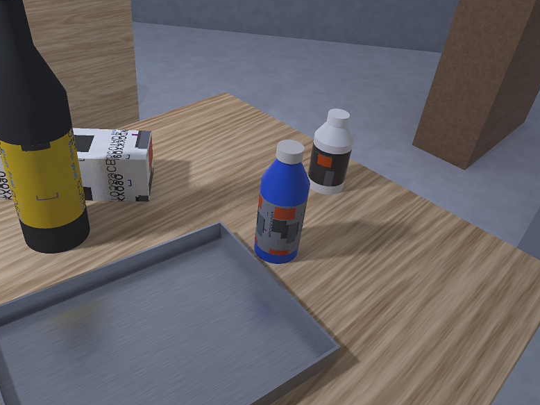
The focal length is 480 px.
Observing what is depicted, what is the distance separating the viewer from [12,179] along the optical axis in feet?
1.679

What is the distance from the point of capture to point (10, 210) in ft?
2.047

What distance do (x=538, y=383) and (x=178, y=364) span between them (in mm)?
1169

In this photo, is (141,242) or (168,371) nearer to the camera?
(168,371)

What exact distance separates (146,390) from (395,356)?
0.254 m

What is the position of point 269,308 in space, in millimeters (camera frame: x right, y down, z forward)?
(0, 119, 535)

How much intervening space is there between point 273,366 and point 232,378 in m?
0.043

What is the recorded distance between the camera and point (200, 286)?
0.551 metres

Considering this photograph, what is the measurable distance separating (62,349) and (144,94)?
6.671 ft

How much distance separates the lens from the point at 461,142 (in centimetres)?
203.2

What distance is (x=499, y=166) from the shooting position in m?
2.134

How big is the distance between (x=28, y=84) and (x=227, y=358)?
327 millimetres

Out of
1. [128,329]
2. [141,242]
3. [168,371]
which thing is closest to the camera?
[168,371]

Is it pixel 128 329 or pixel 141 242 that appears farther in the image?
pixel 141 242

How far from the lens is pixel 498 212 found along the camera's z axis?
1.854 meters

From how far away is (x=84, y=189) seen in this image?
64.3 cm

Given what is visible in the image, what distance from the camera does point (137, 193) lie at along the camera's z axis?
0.655 m

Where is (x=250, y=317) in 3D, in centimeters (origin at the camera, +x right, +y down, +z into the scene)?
(-2.1, 12.5, 52.3)

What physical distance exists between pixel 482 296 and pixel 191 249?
360mm

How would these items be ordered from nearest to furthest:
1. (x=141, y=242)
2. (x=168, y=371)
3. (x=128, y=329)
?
(x=168, y=371)
(x=128, y=329)
(x=141, y=242)

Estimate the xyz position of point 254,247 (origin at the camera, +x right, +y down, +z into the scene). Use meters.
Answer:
(-0.020, 0.058, 0.611)

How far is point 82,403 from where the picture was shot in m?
0.429
